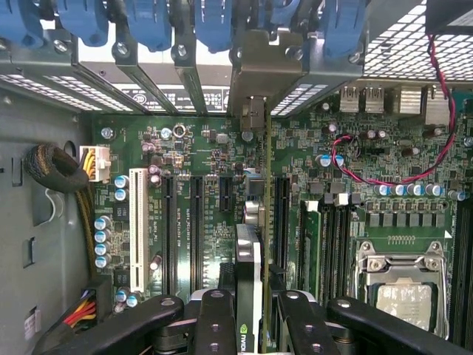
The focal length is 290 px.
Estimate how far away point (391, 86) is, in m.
0.189
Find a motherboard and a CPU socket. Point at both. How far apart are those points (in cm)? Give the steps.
Motherboard: at (375, 244), depth ≈ 22.1 cm
CPU socket: at (404, 285), depth ≈ 21.9 cm
Offset in the image plane ≈ 3.8 cm
Depth offset = 22.1 − 21.9 = 0.2 cm
Total distance = √(offset in the image plane² + depth offset²) = √(3.8² + 0.2²) = 3.8 cm
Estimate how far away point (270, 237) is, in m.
0.215
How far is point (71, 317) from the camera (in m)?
0.171
